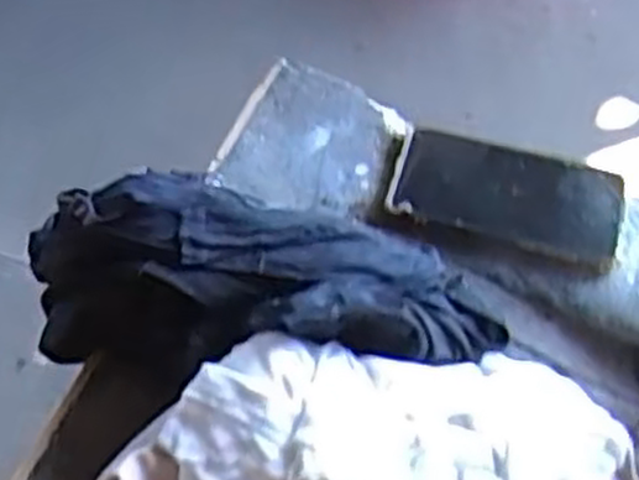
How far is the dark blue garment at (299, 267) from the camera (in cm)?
51.3
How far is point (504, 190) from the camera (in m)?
0.604
